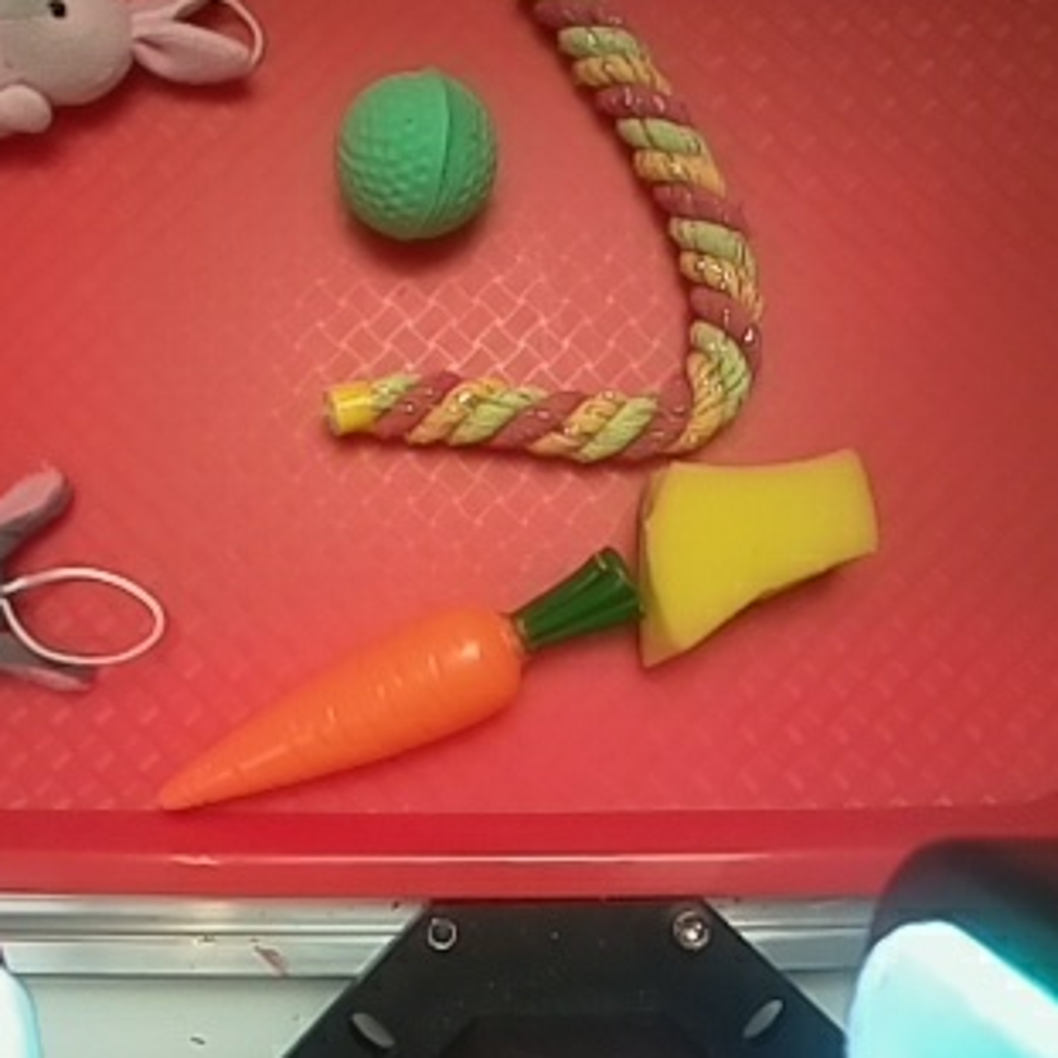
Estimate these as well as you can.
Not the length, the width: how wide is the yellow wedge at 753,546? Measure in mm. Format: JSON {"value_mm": 37}
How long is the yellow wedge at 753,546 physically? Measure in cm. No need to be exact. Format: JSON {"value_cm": 6}
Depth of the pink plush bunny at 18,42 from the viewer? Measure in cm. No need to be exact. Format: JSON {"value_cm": 29}
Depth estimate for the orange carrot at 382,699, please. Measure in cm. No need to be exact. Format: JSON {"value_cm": 28}
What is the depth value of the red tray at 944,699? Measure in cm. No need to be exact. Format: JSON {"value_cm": 29}
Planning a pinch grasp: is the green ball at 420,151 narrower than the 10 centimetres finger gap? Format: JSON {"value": true}
